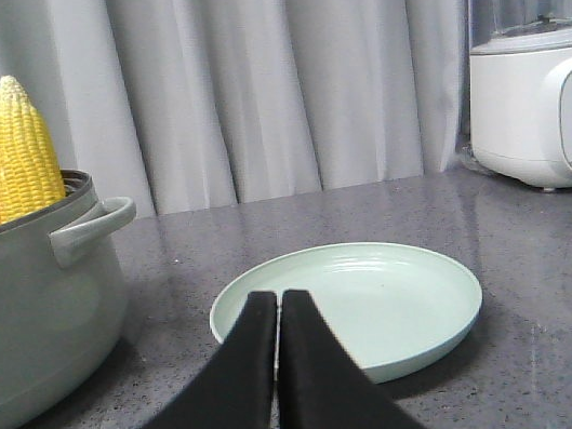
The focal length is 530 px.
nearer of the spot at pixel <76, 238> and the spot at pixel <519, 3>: the spot at pixel <76, 238>
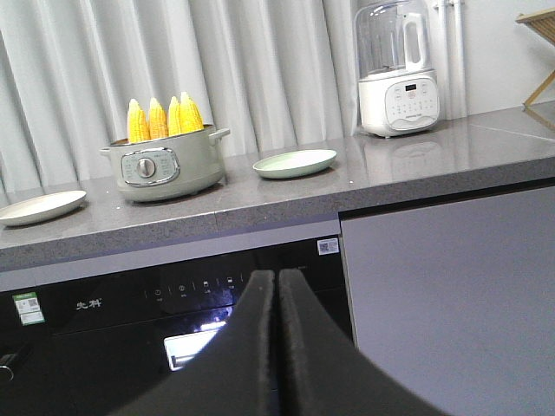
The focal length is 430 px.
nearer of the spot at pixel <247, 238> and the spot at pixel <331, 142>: the spot at pixel <247, 238>
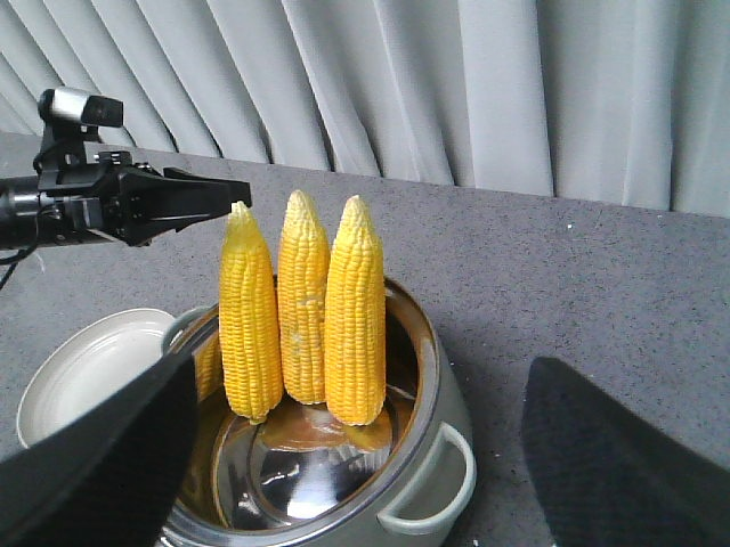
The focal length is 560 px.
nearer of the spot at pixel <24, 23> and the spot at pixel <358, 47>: the spot at pixel <358, 47>
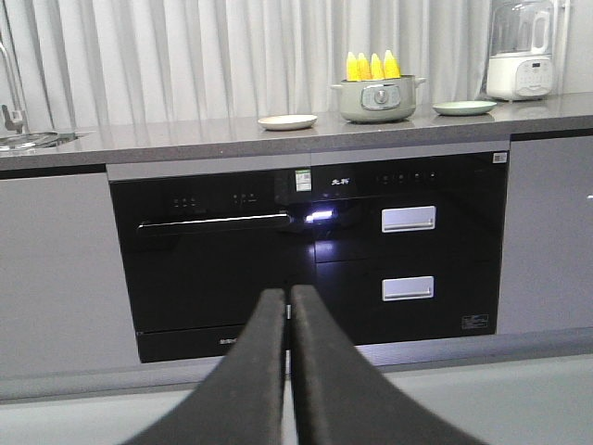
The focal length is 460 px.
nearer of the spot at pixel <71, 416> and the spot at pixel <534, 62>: the spot at pixel <71, 416>
